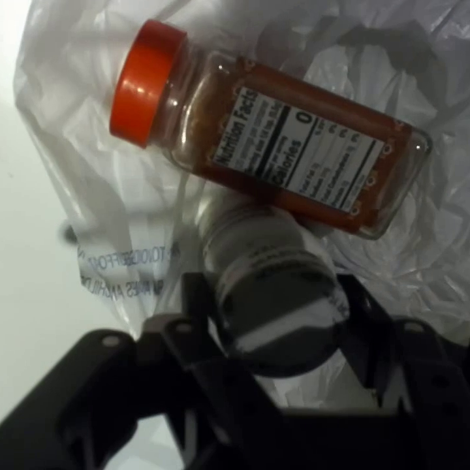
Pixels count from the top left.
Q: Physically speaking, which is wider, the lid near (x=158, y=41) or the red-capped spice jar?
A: The red-capped spice jar.
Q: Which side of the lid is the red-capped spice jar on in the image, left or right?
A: Right.
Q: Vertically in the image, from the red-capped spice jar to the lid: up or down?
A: Up.
